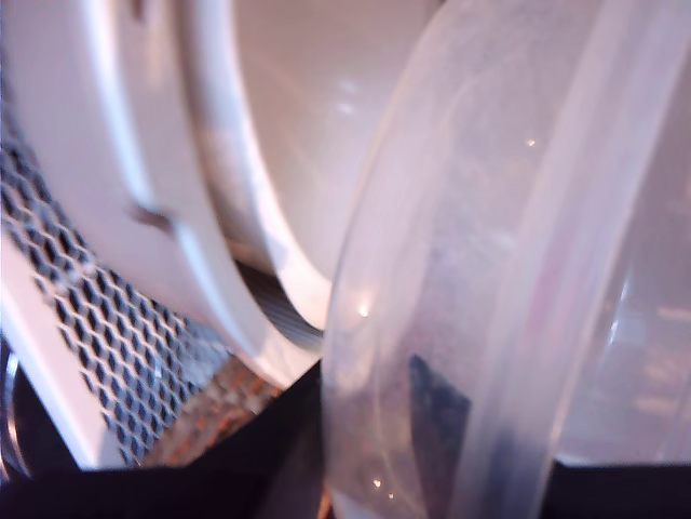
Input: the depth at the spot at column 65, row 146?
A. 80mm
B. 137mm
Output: B
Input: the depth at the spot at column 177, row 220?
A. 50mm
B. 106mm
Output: B
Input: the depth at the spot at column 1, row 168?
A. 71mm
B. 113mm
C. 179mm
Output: C
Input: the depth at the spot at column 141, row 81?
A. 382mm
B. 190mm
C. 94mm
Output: C
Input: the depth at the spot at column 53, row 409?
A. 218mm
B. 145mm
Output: A
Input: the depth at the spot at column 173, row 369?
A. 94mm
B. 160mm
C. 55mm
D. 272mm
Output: D
